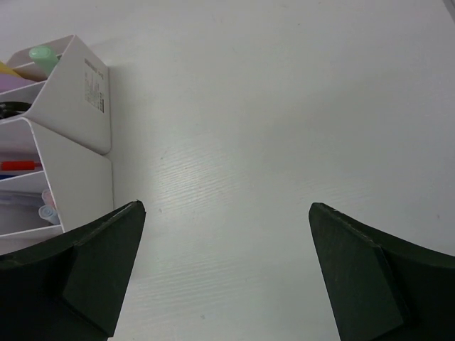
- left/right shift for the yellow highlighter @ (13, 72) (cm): 25.2 to the left
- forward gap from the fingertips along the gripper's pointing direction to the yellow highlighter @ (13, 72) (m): 0.216
